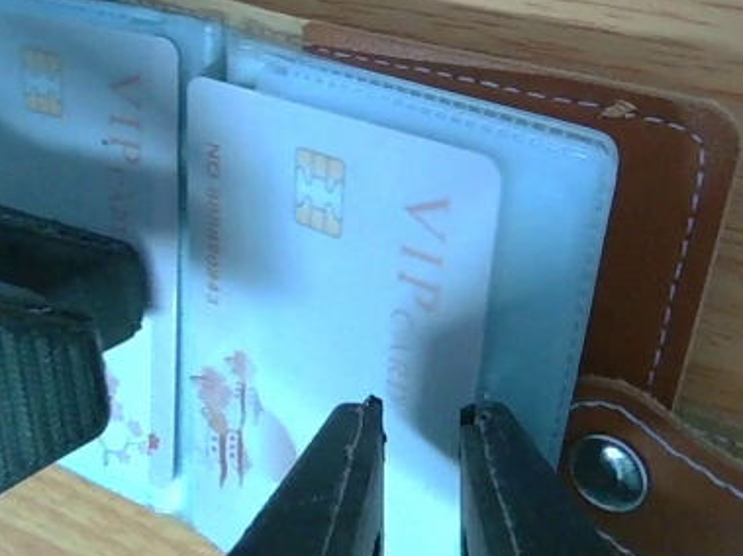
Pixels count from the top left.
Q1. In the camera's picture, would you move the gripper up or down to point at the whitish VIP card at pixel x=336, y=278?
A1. up

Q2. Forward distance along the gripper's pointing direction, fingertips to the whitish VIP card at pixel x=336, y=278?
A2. about 0.02 m

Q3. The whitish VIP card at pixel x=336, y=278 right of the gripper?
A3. no

